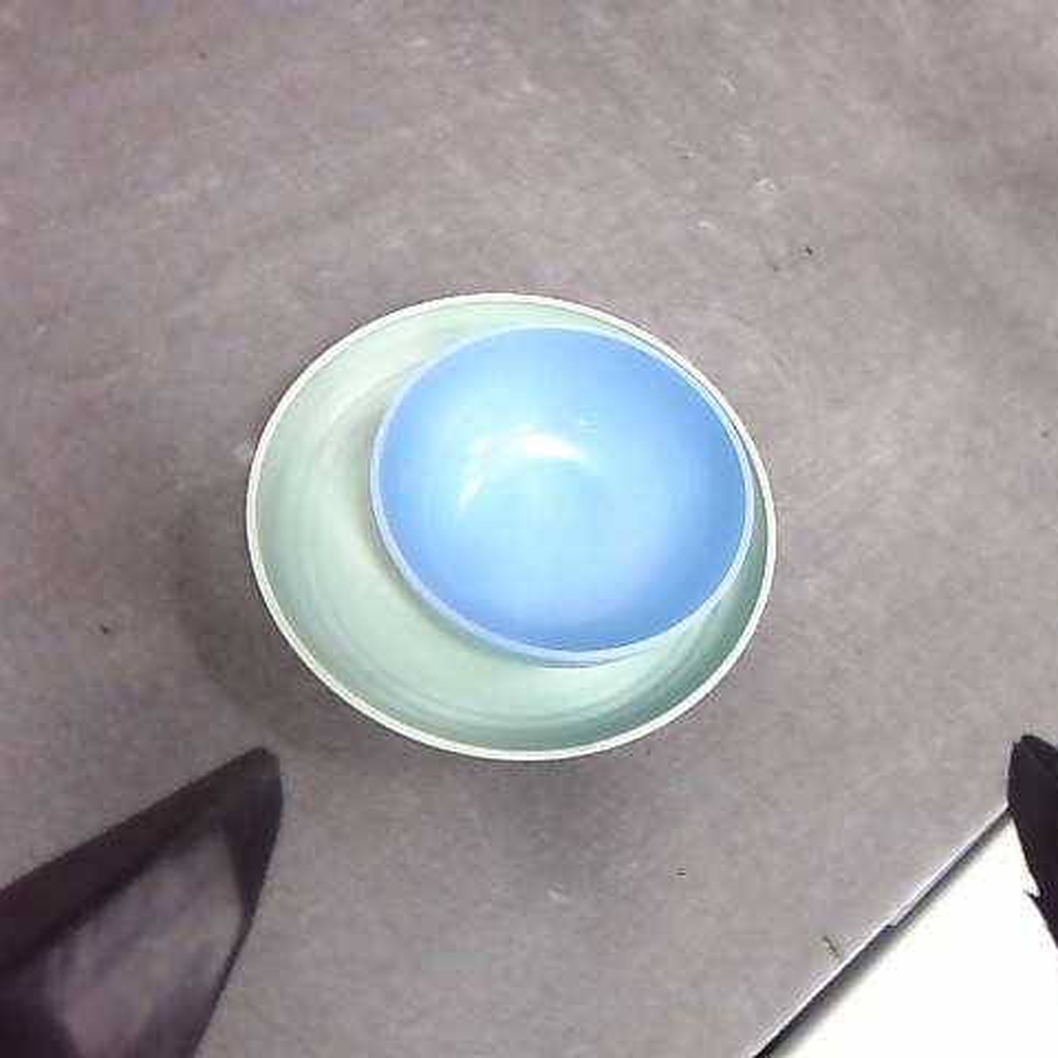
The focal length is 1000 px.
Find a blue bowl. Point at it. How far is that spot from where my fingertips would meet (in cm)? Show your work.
Where the fingertips would meet: pixel (657, 770), depth ≈ 12.3 cm
Blue bowl: pixel (567, 494), depth ≈ 40.7 cm
Ahead = object depth − fingertip depth = 40.7 − 12.3 = 28.4 cm
Right of the fingertips ≈ -3.4 cm
Down from the fingertips ≈ -4.4 cm
Distance = √(ahead² + right² + down²) = √(28.4² + (-3.4)² + (-4.4)²) = 28.9 cm
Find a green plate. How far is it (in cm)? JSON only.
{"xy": [463, 695], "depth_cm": 34.7}
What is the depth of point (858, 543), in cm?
43.7
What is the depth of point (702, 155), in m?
0.524
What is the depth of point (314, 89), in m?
0.489
